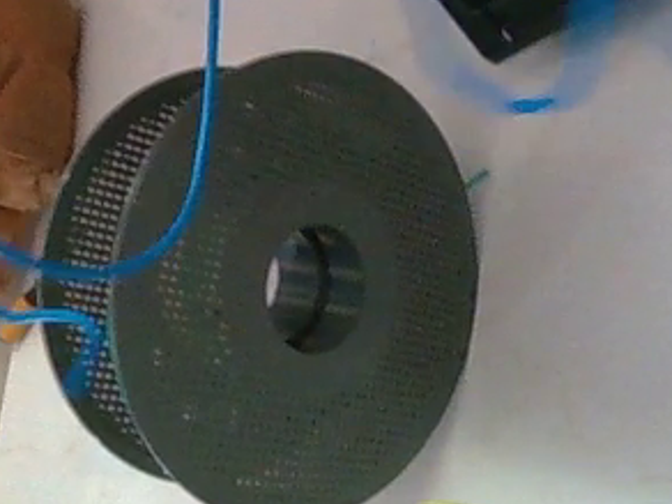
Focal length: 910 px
less depth (the spool at (x=318, y=293) vs the point at (x=116, y=360)) = point at (x=116, y=360)
distance camera to the point at (x=58, y=413) (cm) = 74
distant one of the point at (x=272, y=42), the point at (x=410, y=116) = point at (x=272, y=42)
the point at (x=180, y=415) camera distance (cm) = 34
estimated 3D distance, the point at (x=247, y=263) to the spool at (x=318, y=293) (cm) = 8
farther from viewpoint the point at (x=247, y=263) vs the point at (x=162, y=44) = point at (x=162, y=44)
